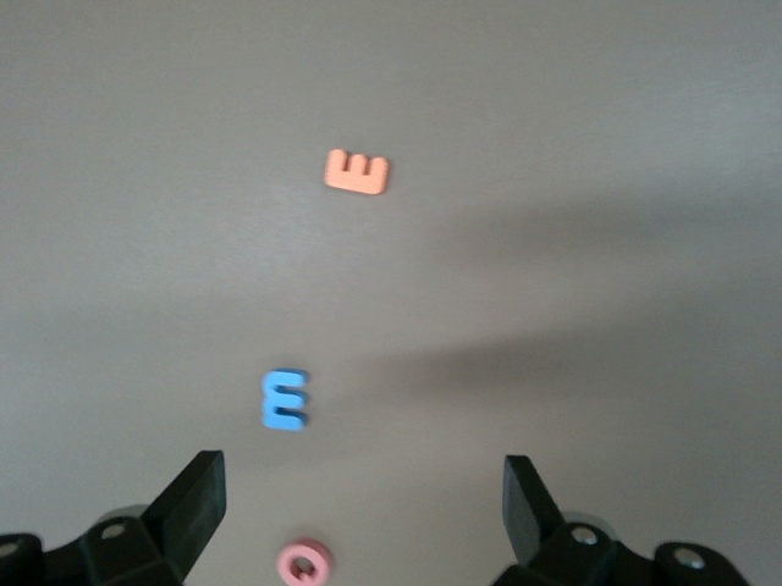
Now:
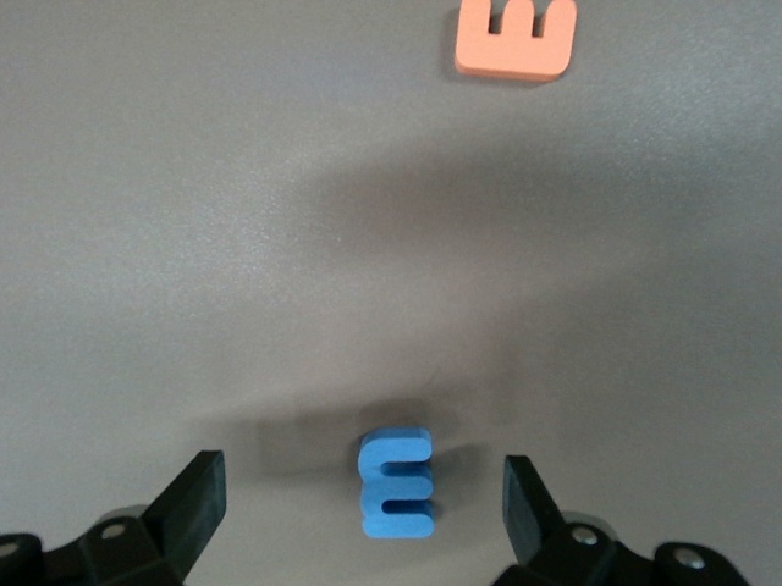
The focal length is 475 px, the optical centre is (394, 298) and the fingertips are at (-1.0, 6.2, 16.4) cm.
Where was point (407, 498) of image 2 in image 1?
[288, 407]
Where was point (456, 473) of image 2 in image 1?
[318, 397]
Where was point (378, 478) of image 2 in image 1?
[272, 393]
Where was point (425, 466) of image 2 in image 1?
[300, 390]
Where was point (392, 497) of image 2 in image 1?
[280, 405]
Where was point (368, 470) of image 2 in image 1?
[267, 388]
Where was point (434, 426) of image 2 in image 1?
[307, 369]
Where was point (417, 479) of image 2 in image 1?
[294, 397]
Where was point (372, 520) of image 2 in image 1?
[267, 416]
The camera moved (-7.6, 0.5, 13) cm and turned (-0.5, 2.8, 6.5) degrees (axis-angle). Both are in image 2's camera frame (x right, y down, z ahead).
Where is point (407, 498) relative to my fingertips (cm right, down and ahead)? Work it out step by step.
In image 1: (288, 407)
Lens distortion: small
Without the rotation = (288, 407) rotated by (0.5, -2.8, -6.5) degrees = (277, 417)
Shift in x = 277 - 407 = -130 px
Pixels from centre = 277 - 394 = -117 px
Depth = (focal length * move right - pixels from centre * move ahead) / shift = (475 * (-7.6) - (-117) * 13) / (-130) = (-3610 - (-1521)) / (-130) = -2089 / (-130) = 16.1 cm
Right of the camera = (x - centre x) * depth / focal length = (407 - 394) * 16.1 / 475 = 0.4 cm
Down from the camera = (y - centre y) * depth / focal length = (498 - 298) * 16.1 / 475 = 6.8 cm
Offset = (right, down, depth) - fingertips = (0.4, 6.8, 16.1) - (-1.0, 6.2, 16.4) = (1.4, 0.6, -0.3) cm
Would closing now pinch that exact spot? yes
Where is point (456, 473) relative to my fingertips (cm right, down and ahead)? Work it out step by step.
In image 1: (318, 397)
Lens distortion: small
Without the rotation = (318, 397) rotated by (0.5, -2.8, -6.5) degrees = (306, 403)
Shift in x = 306 - 456 = -150 px
Pixels from centre = 306 - 394 = -88 px
Depth = (focal length * move right - pixels from centre * move ahead) / shift = (475 * (-7.6) - (-88) * 13) / (-150) = (-3610 - (-1144)) / (-150) = -2466 / (-150) = 16.4 cm
Right of the camera = (x - centre x) * depth / focal length = (456 - 394) * 16.4 / 475 = 2.1 cm
Down from the camera = (y - centre y) * depth / focal length = (473 - 298) * 16.4 / 475 = 6.0 cm
Offset = (right, down, depth) - fingertips = (2.1, 6.0, 16.4) - (-1.0, 6.2, 16.4) = (3.1, -0.2, 0.0) cm
Would closing now pinch that exact spot? maybe
